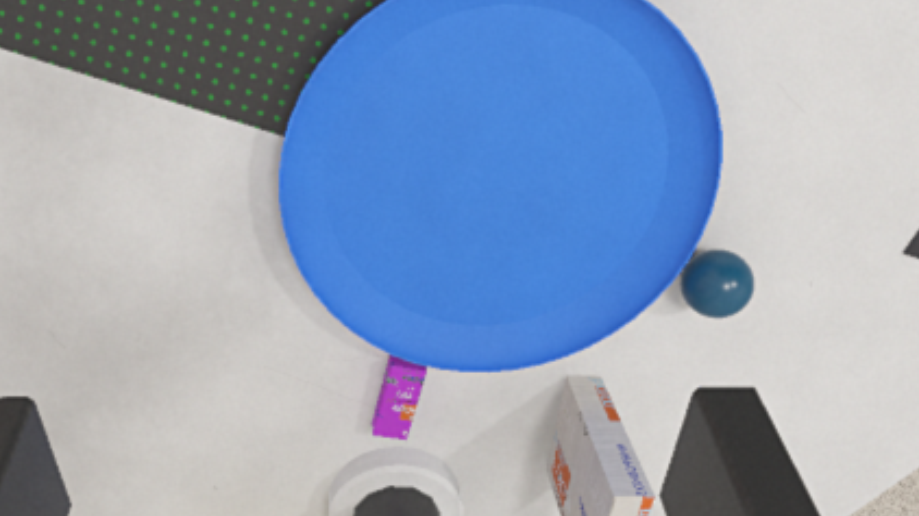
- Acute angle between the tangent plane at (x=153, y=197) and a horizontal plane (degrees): 0
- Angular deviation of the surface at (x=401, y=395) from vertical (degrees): 90
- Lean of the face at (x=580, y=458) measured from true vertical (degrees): 0
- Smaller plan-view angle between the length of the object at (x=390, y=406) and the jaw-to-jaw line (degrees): 78
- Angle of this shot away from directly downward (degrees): 30
